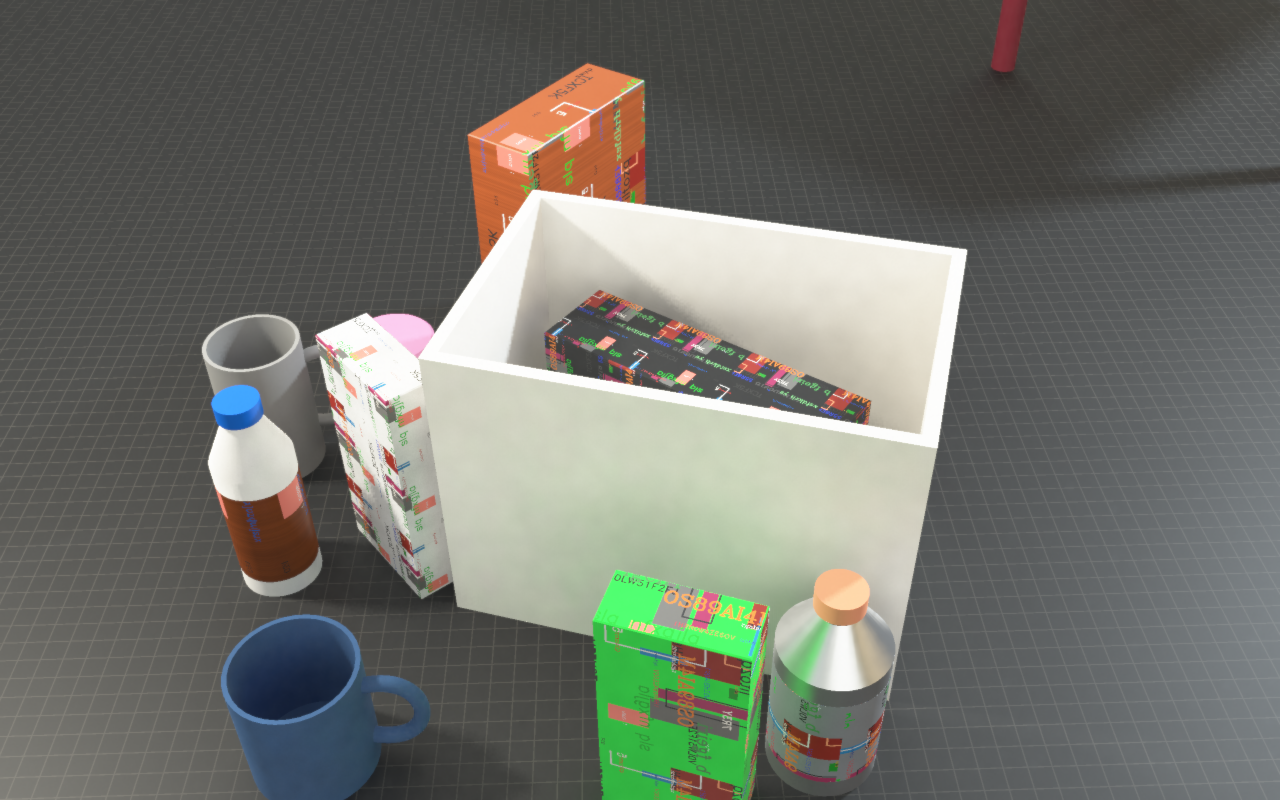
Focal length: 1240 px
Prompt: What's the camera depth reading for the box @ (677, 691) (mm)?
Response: 657 millimeters

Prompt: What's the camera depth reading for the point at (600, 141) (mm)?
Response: 985 millimeters

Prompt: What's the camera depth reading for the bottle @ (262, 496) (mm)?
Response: 818 millimeters

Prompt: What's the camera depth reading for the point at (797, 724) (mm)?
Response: 717 millimeters

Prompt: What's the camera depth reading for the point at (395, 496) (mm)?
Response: 821 millimeters

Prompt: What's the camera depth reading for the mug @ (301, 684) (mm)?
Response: 789 millimeters

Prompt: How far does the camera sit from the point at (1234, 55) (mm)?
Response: 1540 millimeters

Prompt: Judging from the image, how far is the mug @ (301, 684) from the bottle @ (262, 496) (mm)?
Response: 125 millimeters

